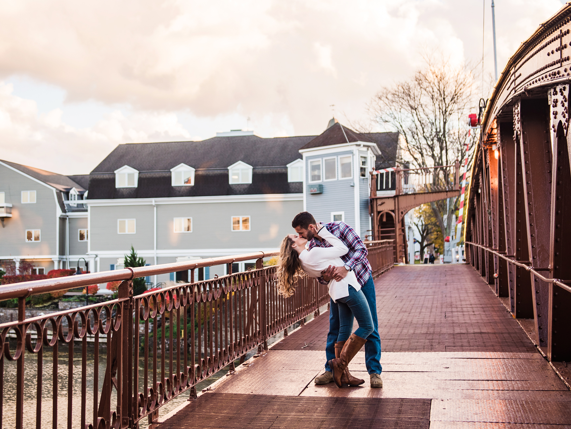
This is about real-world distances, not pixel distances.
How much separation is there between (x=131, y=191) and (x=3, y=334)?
3733cm

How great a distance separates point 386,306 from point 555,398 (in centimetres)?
590

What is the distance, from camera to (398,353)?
6.27 m

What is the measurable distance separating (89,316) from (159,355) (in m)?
23.5

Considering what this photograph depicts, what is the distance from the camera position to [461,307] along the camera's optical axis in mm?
9632

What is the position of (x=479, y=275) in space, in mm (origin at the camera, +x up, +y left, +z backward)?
(-1763, -5592, -15893)

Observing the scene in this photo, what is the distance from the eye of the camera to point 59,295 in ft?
100

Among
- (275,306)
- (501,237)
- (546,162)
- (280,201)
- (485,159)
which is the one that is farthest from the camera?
(280,201)

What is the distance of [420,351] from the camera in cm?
637

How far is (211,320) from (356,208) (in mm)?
26525

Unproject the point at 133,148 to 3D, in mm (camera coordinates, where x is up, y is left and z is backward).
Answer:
(5106, 11750, -41884)

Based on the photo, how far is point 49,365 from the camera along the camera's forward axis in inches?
775

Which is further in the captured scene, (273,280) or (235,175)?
(235,175)

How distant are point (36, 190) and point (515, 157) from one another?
139 ft

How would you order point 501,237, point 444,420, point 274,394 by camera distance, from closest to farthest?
point 444,420
point 274,394
point 501,237

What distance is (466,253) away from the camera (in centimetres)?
2347

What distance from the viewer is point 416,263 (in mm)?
54618

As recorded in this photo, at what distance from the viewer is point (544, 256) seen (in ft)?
19.0

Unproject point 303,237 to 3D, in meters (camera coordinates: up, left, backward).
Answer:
(-0.20, -0.16, -4.89)

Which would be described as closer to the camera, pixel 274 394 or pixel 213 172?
pixel 274 394

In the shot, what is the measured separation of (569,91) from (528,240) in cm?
272

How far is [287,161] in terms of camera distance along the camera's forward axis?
3799 cm

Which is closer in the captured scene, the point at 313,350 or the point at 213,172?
the point at 313,350
